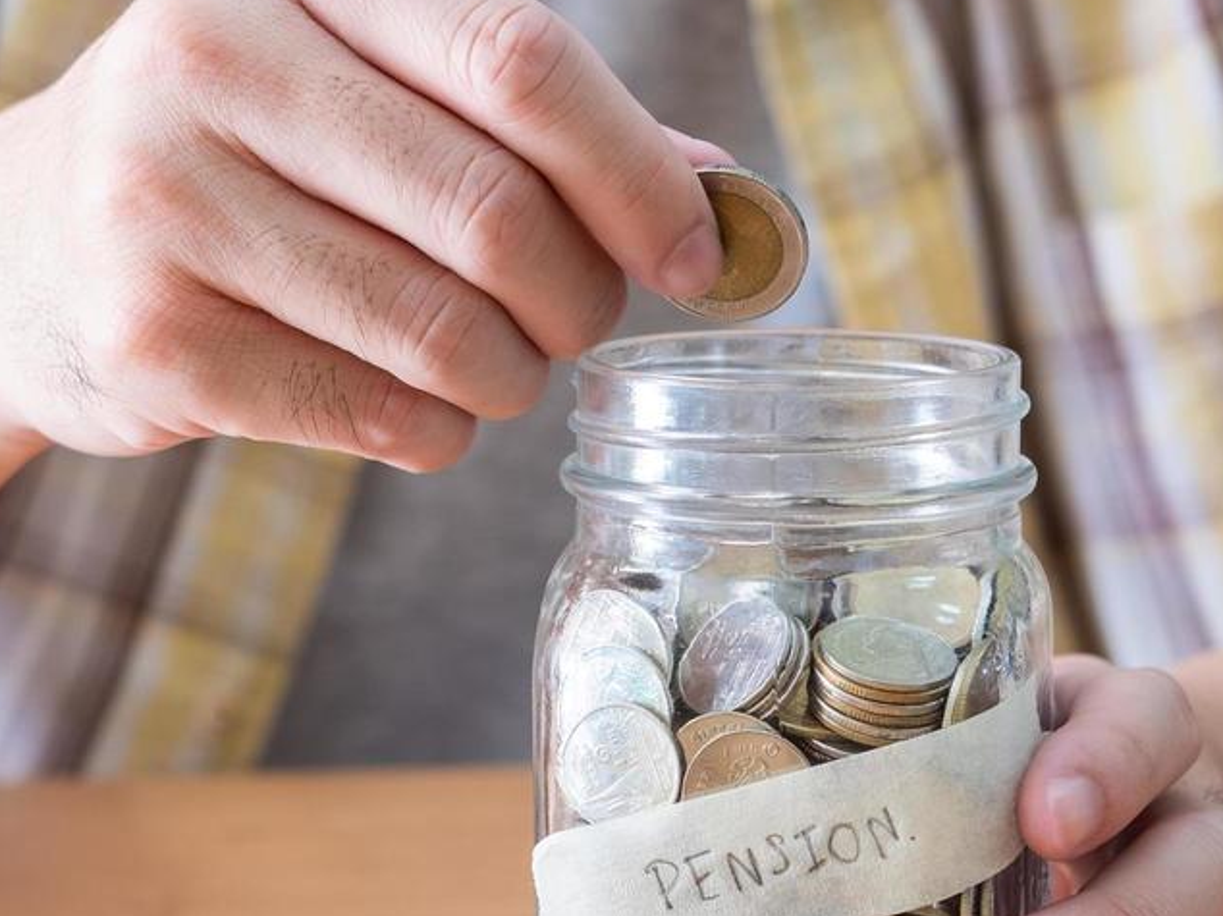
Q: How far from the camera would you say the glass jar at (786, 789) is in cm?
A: about 56.2cm
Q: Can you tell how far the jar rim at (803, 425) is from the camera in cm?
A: about 58.7cm
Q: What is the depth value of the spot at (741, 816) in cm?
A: about 56.3cm
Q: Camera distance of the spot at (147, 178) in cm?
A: about 60.5cm
